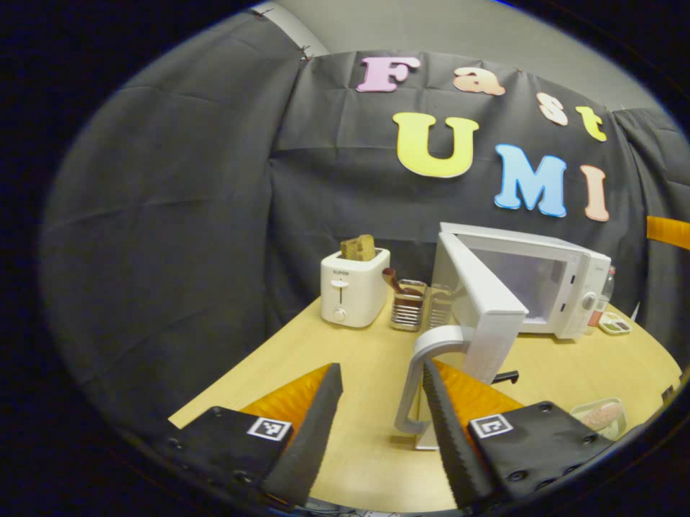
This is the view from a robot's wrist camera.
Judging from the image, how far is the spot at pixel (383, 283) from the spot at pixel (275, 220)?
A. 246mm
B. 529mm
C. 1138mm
B. 529mm
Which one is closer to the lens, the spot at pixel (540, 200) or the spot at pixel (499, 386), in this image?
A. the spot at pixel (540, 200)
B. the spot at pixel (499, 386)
B. the spot at pixel (499, 386)
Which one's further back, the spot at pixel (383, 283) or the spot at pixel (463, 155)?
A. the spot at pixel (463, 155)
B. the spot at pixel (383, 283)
A. the spot at pixel (463, 155)
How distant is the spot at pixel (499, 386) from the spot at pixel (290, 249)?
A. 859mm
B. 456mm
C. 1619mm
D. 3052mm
A. 859mm
